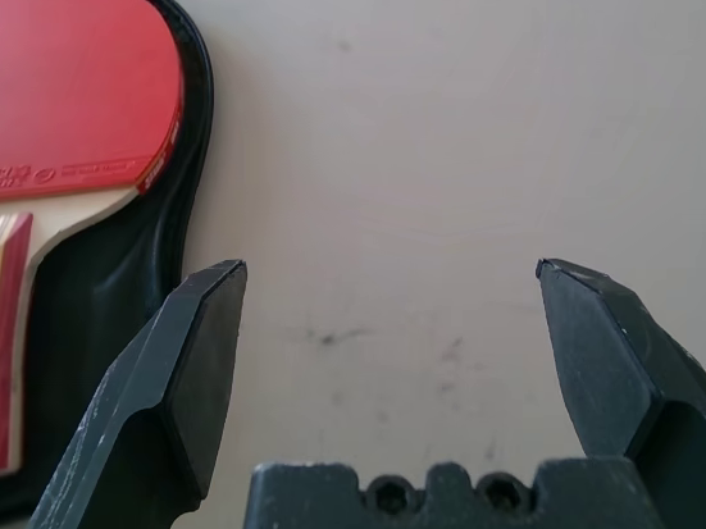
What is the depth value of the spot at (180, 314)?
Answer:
The spot at (180, 314) lies at roughly 9.6 cm from the camera.
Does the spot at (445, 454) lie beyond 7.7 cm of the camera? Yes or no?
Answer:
yes
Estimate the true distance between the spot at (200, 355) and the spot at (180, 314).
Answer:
The spot at (180, 314) lies at a distance from the spot at (200, 355) of about 0.9 cm.
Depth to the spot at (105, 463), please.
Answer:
In camera coordinates, the spot at (105, 463) has a depth of 6.9 cm.
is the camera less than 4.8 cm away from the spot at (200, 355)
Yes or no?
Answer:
no
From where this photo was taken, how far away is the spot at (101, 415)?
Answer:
The camera sees the spot at (101, 415) at a depth of 7.6 cm.
